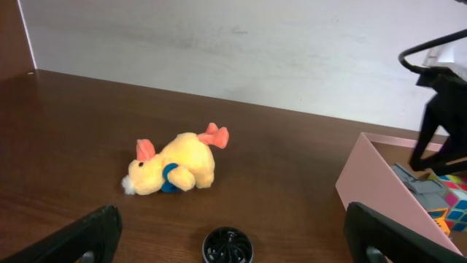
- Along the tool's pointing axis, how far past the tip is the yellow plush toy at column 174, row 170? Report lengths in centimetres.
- 17.6 cm
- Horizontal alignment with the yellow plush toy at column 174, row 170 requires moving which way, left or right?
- Left
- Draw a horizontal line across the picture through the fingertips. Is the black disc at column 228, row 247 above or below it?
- Below
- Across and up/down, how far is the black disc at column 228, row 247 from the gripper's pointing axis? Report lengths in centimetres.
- 0.6 cm to the left / 13.5 cm down
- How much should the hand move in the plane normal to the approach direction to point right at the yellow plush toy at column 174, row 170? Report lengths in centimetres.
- 7.6 cm to the left / 10.3 cm down
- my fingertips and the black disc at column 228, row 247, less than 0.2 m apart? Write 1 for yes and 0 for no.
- 1
